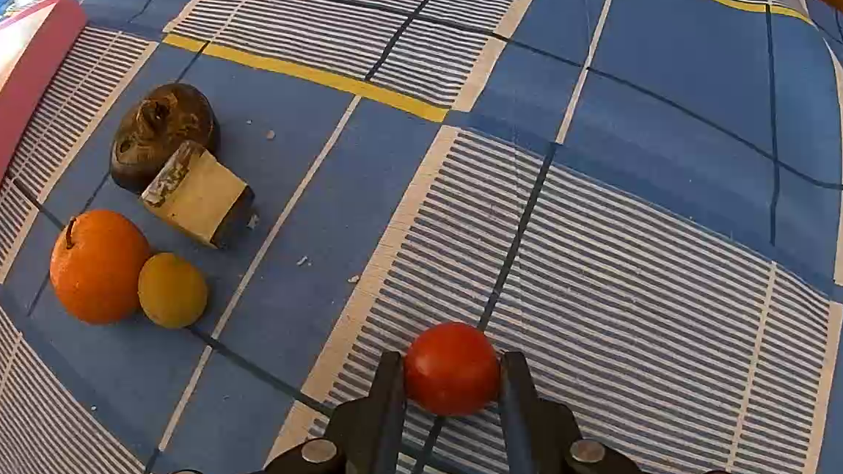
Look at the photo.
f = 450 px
Would lifting the dark brown fruit seen at column 164, row 136 straight up in the picture leave it on the left side of the image? yes
From the viewpoint of someone facing the lens, which side is the small yellow fruit seen at column 173, row 290 on when compared to the small red tomato seen at column 452, row 369, left or right? right
If the small yellow fruit seen at column 173, row 290 is nudged a bit to the left in the camera view, does the horizontal gap between it and the small red tomato seen at column 452, row 369 shrink? no
